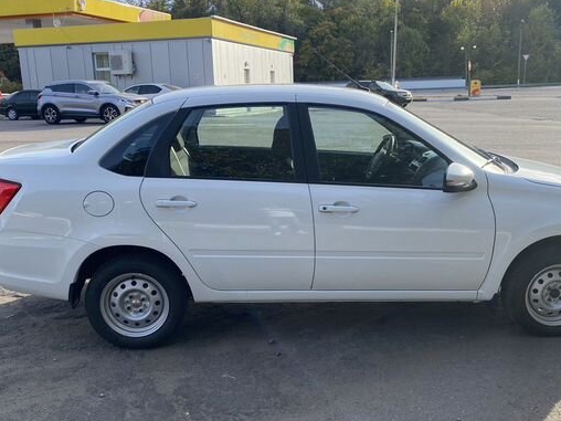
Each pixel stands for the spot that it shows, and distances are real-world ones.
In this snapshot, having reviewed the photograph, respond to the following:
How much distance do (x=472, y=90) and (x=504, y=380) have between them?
48.5m

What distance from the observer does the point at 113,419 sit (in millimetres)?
3439

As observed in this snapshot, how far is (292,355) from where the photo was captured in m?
4.16

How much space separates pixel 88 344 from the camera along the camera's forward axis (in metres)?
4.44

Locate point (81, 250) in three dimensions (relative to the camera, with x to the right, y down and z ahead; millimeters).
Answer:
(-1348, 271, 4099)

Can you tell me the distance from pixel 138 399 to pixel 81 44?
33505 mm

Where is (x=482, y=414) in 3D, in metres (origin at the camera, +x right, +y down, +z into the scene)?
(1.16, 1.18, 3.34)

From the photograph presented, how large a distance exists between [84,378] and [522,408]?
2.75 metres

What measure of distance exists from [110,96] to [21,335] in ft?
70.1

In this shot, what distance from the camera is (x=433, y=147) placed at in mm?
4070

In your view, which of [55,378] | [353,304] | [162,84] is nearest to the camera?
[55,378]

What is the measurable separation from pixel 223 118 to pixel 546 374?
9.11ft

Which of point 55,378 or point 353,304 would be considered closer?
point 55,378

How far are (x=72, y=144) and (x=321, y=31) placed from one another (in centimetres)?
7962

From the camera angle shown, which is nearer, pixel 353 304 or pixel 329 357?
pixel 329 357

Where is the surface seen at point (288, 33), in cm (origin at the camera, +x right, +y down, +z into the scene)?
(116, -2346, 8029)

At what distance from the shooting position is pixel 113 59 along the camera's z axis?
1307 inches

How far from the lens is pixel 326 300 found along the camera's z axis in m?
4.17

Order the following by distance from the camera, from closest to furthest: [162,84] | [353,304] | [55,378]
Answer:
[55,378], [353,304], [162,84]

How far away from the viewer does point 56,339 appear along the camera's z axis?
4.52 metres

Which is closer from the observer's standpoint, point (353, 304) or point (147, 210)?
point (147, 210)

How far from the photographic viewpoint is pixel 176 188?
4.03 m

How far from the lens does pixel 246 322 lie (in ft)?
15.6
